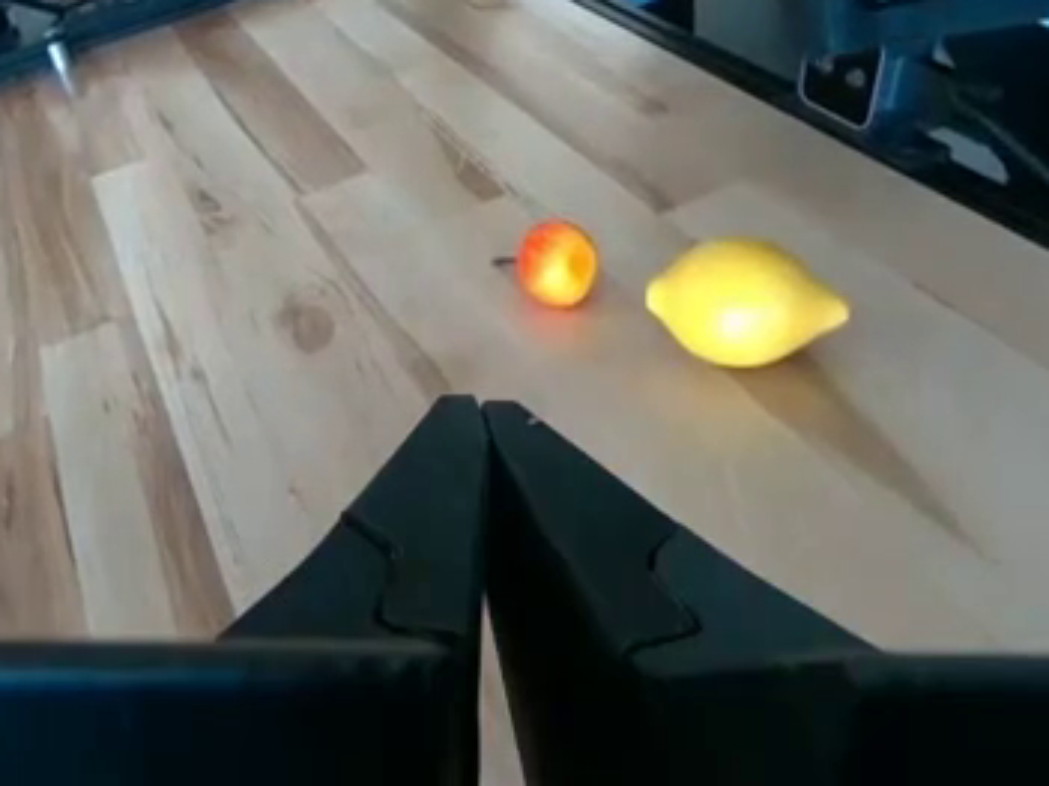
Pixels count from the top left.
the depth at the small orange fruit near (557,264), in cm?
Approx. 37.0 cm
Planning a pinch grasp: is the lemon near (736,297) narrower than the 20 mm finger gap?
No
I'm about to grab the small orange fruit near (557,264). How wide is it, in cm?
Approx. 3.1 cm
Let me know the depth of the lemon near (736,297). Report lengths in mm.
Approx. 319 mm
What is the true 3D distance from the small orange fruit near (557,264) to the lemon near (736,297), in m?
Approx. 0.073 m
